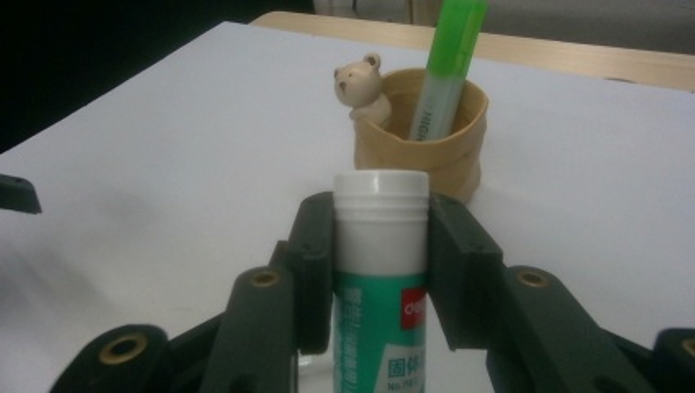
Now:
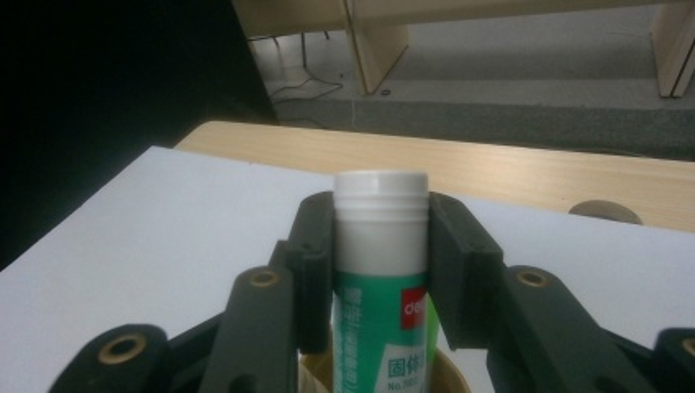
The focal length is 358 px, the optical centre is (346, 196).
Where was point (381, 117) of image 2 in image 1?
hidden
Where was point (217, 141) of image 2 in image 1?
[281, 25]
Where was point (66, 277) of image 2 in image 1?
[157, 100]
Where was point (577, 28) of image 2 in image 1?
out of view
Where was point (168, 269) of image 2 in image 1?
[242, 97]
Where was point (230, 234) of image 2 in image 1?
[295, 79]
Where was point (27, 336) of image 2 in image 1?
[131, 130]
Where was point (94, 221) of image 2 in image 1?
[177, 68]
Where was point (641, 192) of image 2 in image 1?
[656, 75]
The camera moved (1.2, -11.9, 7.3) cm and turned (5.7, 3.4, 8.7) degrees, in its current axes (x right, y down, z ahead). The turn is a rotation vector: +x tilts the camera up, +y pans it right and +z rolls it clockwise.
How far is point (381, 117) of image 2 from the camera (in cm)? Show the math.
In image 1: hidden, so can't triangulate
Estimated depth ≈ 163.1 cm
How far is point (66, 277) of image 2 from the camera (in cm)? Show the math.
In image 1: (157, 100)
Lens distortion: small
With the camera's turn undone = (157, 100) rotated by (-5.7, -3.4, -8.7) degrees = (123, 166)
Disparity in y = 166 − 277 = -111 px
Pixels from centre = 166 − 196 = -30 px
Depth = (focal length × move down − pixels from centre × move ahead) ÷ disparity = (358 × (-11.9) − (-30) × 7.3) ÷ (-111) = (-4260.2 − (-219)) ÷ (-111) = -4041.2 ÷ (-111) = 36.4 cm
